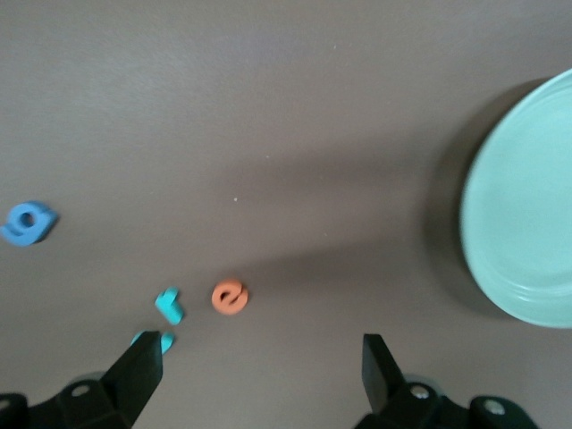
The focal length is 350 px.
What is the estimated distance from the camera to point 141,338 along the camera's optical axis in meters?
0.14

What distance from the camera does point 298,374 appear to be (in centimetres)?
29.9

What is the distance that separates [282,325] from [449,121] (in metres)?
0.20

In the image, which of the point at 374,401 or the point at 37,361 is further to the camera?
the point at 37,361

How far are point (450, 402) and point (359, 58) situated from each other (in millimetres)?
210

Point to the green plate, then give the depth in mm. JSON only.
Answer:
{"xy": [528, 231], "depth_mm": 269}

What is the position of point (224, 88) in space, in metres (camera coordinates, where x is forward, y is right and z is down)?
(0.234, -0.043, -0.086)

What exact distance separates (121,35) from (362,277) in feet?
0.80

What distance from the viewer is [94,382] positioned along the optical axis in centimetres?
11.0

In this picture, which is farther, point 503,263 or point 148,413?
point 148,413

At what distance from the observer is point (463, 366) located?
308mm

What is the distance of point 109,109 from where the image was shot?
0.23 metres

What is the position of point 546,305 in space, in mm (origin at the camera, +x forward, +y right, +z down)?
(281, 212, 73)

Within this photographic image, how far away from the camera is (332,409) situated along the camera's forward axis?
1.022 ft

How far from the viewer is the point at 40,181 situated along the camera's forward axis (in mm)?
241

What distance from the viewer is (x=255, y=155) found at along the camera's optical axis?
0.811 ft

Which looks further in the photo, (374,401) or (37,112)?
(37,112)
